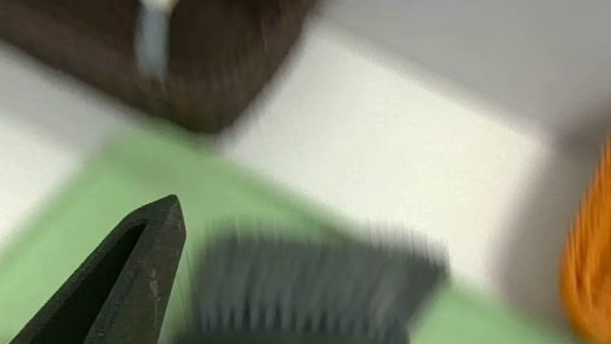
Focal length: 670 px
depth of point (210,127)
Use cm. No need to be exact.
Depth: 44 cm.

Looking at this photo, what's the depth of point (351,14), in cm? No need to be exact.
About 55 cm.

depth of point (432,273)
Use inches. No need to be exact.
I'd estimate 15 in.

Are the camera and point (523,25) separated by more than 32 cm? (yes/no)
yes

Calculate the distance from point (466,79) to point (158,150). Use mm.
Close to 243 mm.

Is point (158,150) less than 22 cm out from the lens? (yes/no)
no

